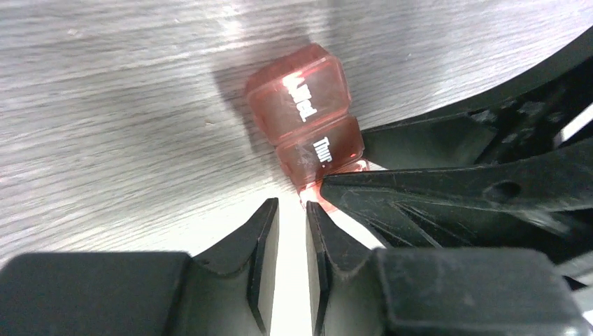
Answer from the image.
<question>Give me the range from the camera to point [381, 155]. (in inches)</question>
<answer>It's roughly 6.5 in from the lens.</answer>
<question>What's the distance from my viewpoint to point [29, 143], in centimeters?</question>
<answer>Depth: 10.3 cm.</answer>
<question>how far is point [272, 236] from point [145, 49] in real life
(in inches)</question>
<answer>Roughly 3.2 in.</answer>
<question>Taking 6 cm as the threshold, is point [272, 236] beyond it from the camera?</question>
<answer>Yes.</answer>
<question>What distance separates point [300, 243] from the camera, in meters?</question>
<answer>0.207 m from the camera.</answer>
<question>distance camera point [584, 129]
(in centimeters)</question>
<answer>That's 10.9 cm.</answer>
